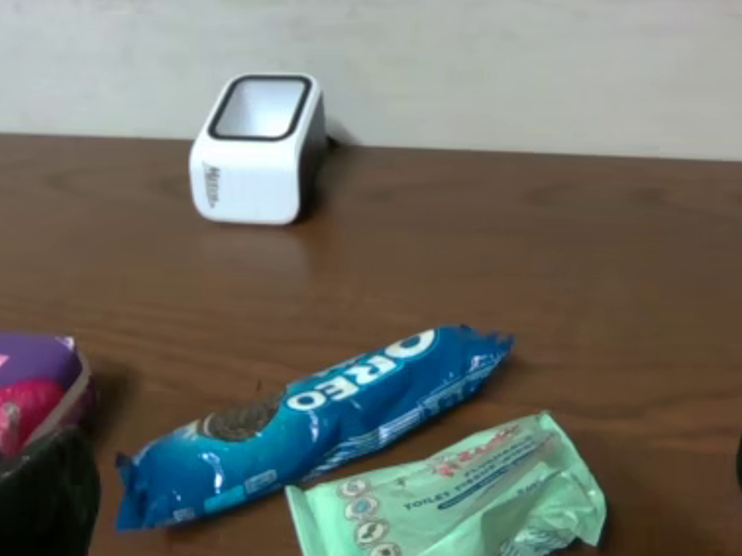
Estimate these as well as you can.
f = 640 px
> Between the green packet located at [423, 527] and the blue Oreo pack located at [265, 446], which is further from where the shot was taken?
The blue Oreo pack.
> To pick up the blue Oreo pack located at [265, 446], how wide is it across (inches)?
Approx. 1.6 in.
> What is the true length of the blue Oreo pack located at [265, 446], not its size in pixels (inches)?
Approx. 7.5 in.
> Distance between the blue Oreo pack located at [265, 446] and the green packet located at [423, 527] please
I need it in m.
Approx. 0.079 m.
